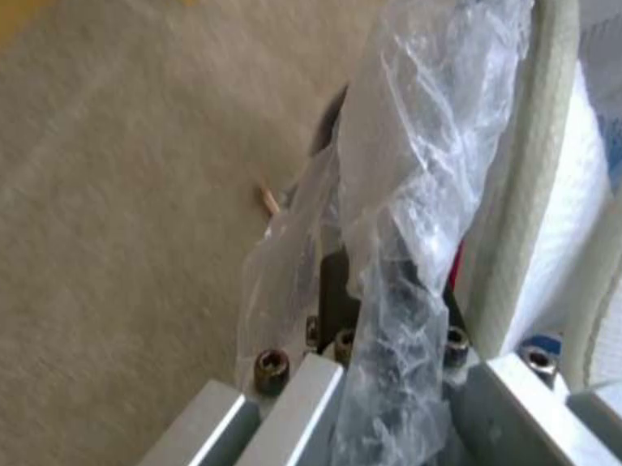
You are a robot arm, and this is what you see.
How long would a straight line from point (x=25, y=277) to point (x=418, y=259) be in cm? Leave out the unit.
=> 46.9
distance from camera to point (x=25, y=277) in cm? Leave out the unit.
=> 43.3
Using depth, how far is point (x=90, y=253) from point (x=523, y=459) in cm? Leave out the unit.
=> 48.9
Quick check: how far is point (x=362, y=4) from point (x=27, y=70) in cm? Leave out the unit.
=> 59.8
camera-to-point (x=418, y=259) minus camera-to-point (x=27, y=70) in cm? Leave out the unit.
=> -39.8
